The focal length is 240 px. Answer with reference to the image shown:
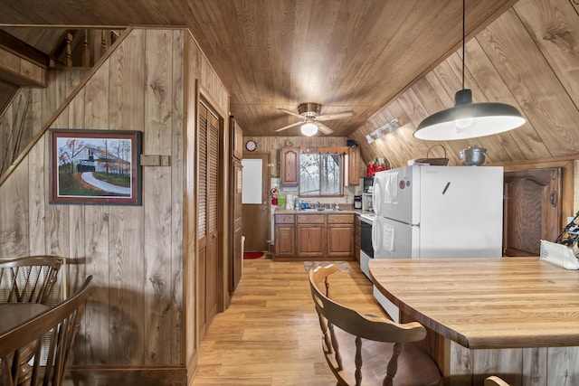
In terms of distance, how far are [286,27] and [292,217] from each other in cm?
319

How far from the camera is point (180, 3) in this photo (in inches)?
57.7

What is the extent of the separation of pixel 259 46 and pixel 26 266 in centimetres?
222

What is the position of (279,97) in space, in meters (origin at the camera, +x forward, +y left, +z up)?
(2.93, 0.13, 1.17)

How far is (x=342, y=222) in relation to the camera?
4.44 metres

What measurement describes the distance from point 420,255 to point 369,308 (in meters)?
1.01

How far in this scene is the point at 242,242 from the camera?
11.1ft

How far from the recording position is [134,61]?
5.42ft

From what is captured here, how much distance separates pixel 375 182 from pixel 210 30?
231 centimetres

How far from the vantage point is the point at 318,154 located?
16.4 feet

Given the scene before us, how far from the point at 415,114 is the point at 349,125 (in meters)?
1.45

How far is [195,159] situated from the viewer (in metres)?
1.88

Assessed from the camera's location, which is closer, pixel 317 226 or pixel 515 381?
pixel 515 381

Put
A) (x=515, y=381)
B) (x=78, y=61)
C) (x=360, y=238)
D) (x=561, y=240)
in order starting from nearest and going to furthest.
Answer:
1. (x=515, y=381)
2. (x=561, y=240)
3. (x=78, y=61)
4. (x=360, y=238)

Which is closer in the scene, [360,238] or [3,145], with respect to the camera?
[3,145]

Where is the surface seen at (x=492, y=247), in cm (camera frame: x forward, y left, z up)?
(210, -178, -47)

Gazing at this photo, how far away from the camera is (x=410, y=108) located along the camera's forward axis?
283 cm

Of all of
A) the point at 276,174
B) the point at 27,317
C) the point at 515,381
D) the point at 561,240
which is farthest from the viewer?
the point at 276,174

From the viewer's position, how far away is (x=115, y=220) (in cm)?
167

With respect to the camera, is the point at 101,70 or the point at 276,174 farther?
the point at 276,174

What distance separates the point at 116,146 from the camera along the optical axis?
5.40 ft

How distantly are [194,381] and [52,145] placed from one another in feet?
6.27

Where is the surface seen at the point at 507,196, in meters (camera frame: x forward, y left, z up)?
(2.24, -2.04, -0.03)
